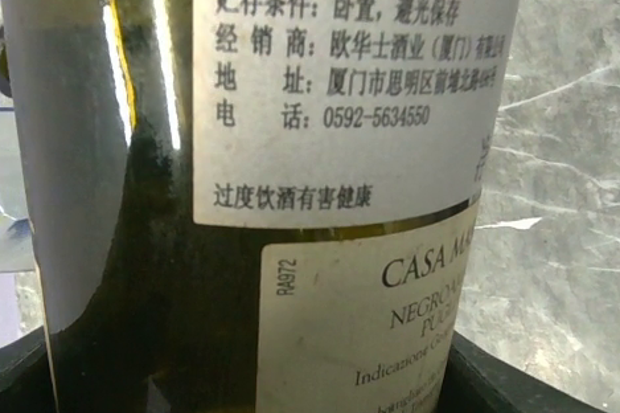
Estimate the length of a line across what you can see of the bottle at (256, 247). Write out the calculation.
Real span ≈ 6.2 cm
Endpoints: (35, 247), (468, 247)
Span in the image = 468 − 35 = 433 px
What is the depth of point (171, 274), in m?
0.068
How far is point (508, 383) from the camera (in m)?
0.095
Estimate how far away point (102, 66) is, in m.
0.062
